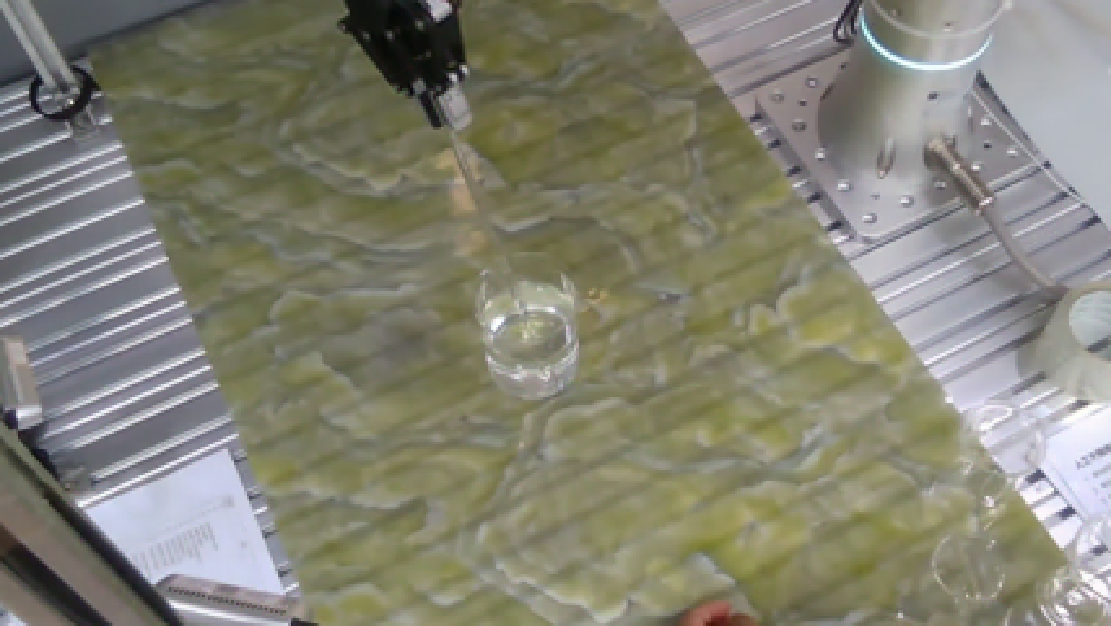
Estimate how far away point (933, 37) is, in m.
1.080
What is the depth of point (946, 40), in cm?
108.3
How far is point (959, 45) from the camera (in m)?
1.093
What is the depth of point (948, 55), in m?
1.101
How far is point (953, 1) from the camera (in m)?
1.042
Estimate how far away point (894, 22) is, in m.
1.086
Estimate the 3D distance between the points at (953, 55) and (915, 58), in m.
0.035
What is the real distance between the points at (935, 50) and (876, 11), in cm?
6.5
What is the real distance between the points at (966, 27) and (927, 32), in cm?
3.5
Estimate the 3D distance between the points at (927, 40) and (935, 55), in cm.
2.2
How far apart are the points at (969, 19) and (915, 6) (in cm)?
5.2
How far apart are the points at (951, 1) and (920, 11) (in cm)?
2.9
